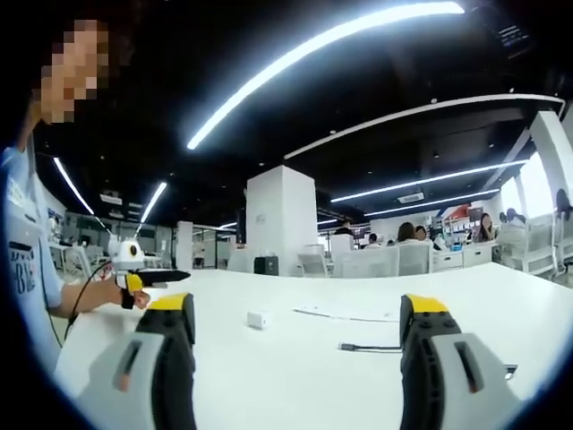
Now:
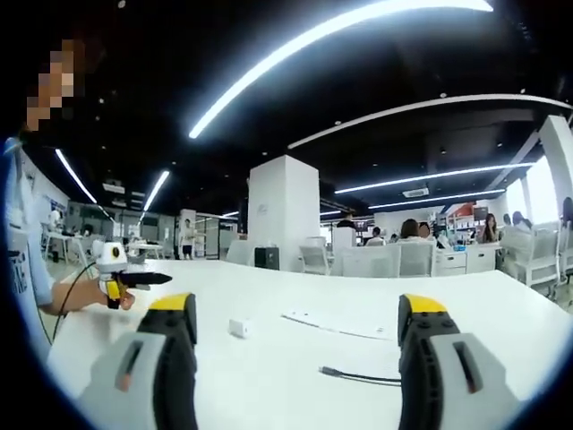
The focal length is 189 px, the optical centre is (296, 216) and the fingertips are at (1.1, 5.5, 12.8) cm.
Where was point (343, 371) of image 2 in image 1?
[359, 345]
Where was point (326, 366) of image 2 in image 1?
[344, 343]
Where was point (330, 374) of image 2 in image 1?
[348, 349]
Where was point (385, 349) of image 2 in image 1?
[393, 329]
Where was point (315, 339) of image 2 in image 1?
[327, 326]
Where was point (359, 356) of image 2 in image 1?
[370, 336]
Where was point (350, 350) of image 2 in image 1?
[362, 331]
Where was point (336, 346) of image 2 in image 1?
[347, 330]
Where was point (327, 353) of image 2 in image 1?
[341, 334]
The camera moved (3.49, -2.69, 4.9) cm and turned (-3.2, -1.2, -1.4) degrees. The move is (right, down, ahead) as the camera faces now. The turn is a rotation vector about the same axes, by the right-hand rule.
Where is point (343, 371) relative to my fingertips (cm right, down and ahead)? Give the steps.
In image 1: (359, 345)
Lens distortion: too large to triangulate
Estimated depth ~ 20.0 cm
Right of the camera ~ 6.9 cm
Down from the camera ~ 22.5 cm
Offset = (right, down, depth) - fingertips = (6.9, 22.5, 20.0) - (1.1, 5.5, 12.8) = (5.8, 17.0, 7.2) cm
Would closing now pinch that exact spot? no
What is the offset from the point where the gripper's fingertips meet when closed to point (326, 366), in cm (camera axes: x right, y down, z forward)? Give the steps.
In image 1: (344, 343)
Lens distortion: too large to triangulate
Estimated depth ~ 21.6 cm
Right of the camera ~ 4.6 cm
Down from the camera ~ 22.6 cm
Offset = (right, down, depth) - fingertips = (4.6, 22.6, 21.6) - (1.1, 5.5, 12.8) = (3.5, 17.1, 8.8) cm
Would closing now pinch that exact spot? no
